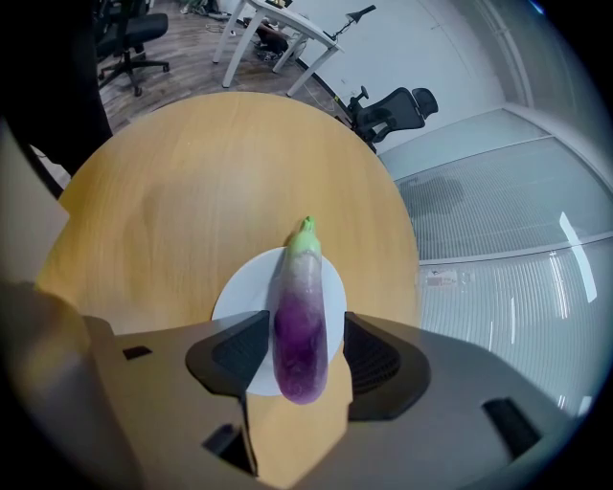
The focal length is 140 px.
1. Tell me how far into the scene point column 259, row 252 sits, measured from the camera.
13.6 cm.
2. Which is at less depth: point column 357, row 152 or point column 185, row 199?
Point column 185, row 199.
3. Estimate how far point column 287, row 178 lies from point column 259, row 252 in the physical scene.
9.7 cm.
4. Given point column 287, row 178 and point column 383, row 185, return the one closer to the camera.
Point column 287, row 178.
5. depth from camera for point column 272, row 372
11.2 cm.
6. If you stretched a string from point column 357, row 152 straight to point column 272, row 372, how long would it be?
43.1 cm.
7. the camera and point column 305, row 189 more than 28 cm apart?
No.
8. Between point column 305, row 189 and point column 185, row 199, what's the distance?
13.6 cm.
